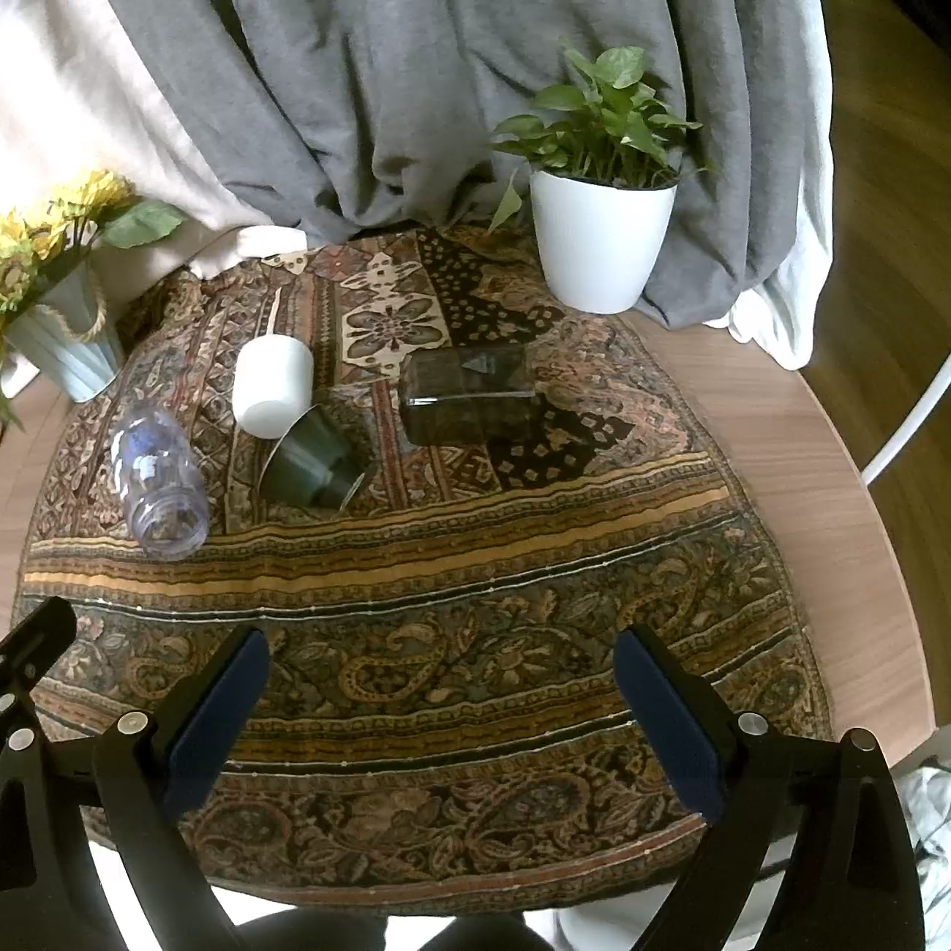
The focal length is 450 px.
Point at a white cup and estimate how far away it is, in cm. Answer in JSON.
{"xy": [276, 364], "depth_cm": 32.2}
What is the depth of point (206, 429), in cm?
37.3
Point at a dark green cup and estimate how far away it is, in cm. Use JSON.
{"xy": [313, 467], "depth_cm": 28.3}
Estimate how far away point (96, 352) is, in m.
0.41
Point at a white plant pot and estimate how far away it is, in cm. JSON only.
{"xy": [601, 235], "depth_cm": 33.2}
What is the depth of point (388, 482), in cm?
32.5
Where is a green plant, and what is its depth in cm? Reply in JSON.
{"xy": [617, 137], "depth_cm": 26.5}
